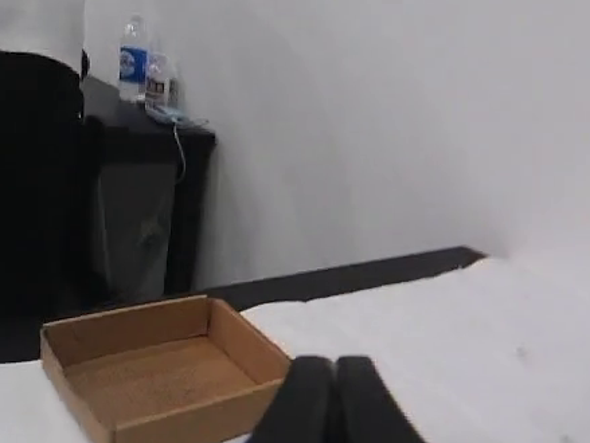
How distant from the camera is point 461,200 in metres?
0.971

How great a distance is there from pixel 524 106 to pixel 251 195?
2.216 feet

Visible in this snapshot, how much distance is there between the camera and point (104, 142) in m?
1.329

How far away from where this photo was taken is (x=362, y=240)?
115.7 cm

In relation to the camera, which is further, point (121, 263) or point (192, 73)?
point (121, 263)

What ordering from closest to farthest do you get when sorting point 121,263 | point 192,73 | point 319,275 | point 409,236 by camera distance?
1. point 319,275
2. point 409,236
3. point 192,73
4. point 121,263

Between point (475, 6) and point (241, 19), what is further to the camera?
point (241, 19)

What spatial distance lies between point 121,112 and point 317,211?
551 millimetres

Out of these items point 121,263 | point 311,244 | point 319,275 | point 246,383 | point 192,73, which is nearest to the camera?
point 246,383

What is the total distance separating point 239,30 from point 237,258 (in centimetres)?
48.7

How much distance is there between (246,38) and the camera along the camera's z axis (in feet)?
4.372

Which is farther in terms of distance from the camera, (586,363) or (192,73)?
(192,73)

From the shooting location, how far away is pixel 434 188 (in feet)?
3.313

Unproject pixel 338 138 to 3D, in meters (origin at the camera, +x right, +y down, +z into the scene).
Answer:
(0.076, -0.146, 1.163)

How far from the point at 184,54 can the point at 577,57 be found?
37.95 inches

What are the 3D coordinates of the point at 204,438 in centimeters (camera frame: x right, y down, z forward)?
(-6.4, 15.5, 47.7)

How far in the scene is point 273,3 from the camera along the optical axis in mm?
1245

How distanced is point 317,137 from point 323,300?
0.531 m

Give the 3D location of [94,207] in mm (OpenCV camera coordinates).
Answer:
(-601, -42, 2024)

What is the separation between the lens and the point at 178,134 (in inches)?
56.01

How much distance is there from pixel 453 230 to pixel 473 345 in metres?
0.340

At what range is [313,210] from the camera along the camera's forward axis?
1.250 meters

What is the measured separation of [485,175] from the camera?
92.8cm
